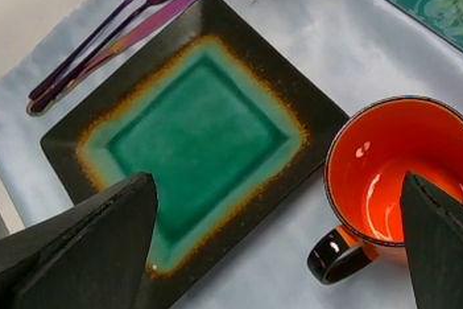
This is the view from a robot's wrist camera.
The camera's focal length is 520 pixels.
- measured fingertip distance to the cup seen at 402,134: 19.6 cm
